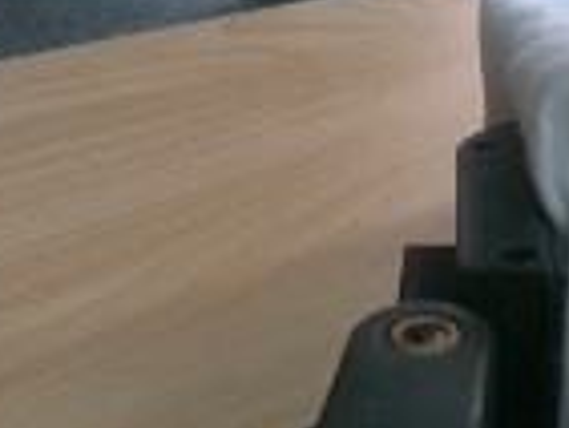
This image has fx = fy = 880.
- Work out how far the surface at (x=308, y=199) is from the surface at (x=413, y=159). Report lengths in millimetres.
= 47
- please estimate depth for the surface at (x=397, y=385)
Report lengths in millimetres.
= 68
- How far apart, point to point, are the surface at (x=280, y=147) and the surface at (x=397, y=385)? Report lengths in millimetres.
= 280
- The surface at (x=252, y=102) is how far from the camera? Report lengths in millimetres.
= 361
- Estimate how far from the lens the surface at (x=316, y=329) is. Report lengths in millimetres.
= 293
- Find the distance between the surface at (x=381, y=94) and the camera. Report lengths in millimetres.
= 368
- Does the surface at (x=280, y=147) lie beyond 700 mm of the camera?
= No.
